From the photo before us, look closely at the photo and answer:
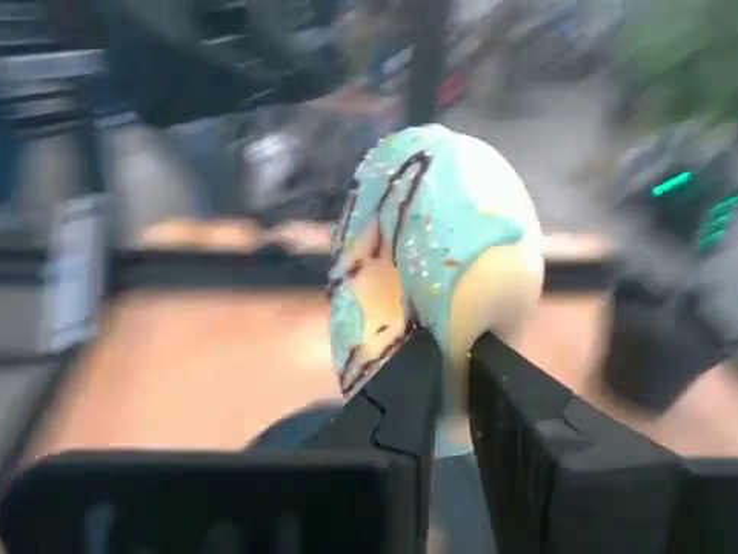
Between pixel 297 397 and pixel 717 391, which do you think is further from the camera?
pixel 717 391

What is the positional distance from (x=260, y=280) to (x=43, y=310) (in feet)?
0.727

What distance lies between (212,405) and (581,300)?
0.527 m

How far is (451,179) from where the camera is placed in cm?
10.5

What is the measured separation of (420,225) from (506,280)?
2.3 cm

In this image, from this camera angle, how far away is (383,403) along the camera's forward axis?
0.234 feet

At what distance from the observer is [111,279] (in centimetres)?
58.8

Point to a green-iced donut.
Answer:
(428, 245)

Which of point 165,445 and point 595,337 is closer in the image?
point 165,445

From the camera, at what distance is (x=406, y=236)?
11.1 centimetres

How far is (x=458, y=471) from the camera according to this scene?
1.248 feet

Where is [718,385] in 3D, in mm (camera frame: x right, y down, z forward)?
(422, 131, 568)

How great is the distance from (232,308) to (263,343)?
7.8cm

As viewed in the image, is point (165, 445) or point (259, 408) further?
point (259, 408)

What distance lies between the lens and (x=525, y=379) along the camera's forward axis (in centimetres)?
7.9

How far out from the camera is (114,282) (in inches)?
23.02

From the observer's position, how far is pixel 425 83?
53.1 cm

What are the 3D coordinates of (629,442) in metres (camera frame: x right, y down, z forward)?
(0.033, 0.021, 0.060)
